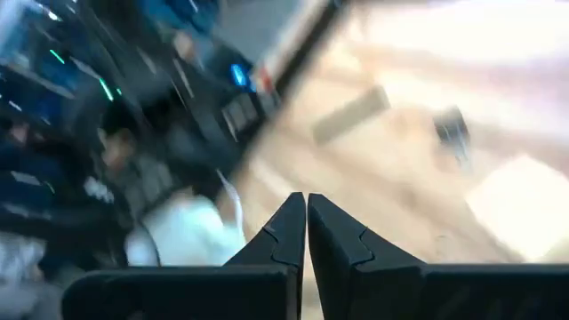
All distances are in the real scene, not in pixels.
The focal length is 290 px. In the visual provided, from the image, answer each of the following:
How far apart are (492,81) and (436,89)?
0.065 metres

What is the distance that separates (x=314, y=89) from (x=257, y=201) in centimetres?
25.2

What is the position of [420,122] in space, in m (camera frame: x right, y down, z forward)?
(0.193, -0.050, 0.403)

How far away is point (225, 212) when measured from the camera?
607 millimetres

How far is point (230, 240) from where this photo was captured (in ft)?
1.636

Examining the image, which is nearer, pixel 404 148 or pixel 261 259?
pixel 261 259

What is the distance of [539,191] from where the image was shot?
279 millimetres

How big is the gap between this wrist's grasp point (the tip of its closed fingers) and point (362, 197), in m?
0.322

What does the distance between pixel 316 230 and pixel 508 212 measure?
0.977 feet

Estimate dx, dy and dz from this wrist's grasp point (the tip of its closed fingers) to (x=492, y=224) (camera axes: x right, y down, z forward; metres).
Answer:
(0.205, 0.050, 0.186)

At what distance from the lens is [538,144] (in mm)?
303

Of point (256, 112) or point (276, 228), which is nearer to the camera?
point (276, 228)

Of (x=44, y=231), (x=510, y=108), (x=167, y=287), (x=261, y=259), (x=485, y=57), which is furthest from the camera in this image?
(x=44, y=231)

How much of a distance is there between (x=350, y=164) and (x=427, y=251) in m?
0.166

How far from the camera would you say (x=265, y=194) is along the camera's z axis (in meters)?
0.551

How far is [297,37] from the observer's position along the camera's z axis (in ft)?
2.291

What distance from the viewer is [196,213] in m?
0.479

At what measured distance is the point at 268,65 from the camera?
74.4 centimetres

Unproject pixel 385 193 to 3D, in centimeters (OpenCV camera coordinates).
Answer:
(13.9, 4.8, 39.3)

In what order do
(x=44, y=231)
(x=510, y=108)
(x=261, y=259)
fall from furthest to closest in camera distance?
(x=44, y=231) > (x=510, y=108) > (x=261, y=259)

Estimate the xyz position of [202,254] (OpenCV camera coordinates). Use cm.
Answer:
(-13.1, 15.7, 47.1)

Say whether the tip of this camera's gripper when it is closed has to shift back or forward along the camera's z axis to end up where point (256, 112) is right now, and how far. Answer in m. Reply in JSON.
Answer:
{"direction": "forward", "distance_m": 0.240}

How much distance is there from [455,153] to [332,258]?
0.345 meters

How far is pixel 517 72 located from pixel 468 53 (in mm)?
73

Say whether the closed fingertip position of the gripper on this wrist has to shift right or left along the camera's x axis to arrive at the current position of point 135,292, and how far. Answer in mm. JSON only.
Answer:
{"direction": "left", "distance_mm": 28}

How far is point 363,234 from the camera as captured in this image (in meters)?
0.073

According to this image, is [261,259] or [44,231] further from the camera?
[44,231]
